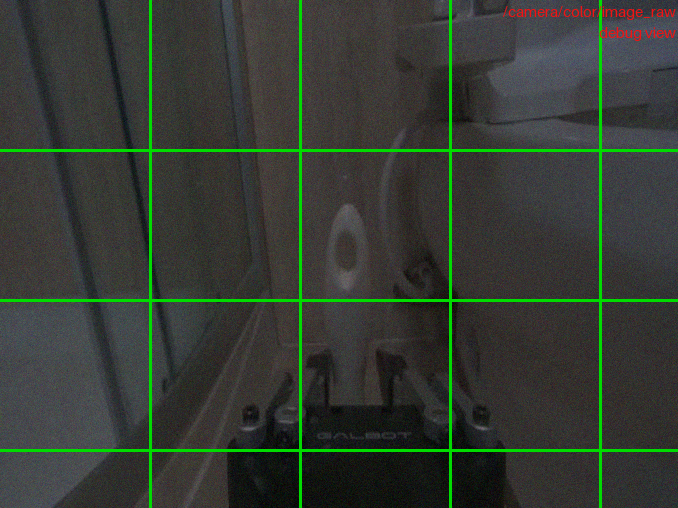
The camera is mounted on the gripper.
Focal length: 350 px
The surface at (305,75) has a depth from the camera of 668 mm.
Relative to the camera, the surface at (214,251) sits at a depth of 575 mm.
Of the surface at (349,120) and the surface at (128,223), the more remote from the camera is the surface at (349,120).
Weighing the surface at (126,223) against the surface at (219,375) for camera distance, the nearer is the surface at (126,223).
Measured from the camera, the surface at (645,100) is 336 mm away.
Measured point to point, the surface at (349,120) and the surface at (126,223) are 440 mm apart.
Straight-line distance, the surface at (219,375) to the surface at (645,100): 597 mm.
